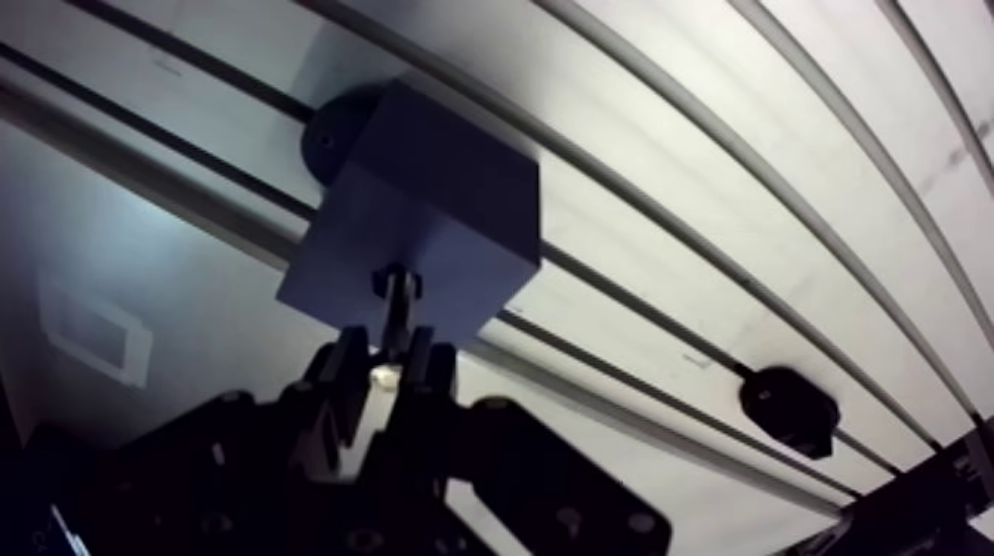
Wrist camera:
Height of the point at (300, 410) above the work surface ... 14.9 cm
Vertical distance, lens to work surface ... 21.9 cm
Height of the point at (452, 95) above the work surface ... 0.0 cm
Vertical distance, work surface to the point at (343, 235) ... 7.1 cm
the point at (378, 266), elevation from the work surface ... 7.0 cm
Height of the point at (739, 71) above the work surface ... 0.0 cm
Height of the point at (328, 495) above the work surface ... 17.6 cm
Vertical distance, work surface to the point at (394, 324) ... 9.4 cm
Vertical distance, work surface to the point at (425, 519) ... 18.1 cm
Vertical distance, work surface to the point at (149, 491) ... 17.9 cm
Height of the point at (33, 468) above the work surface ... 6.5 cm
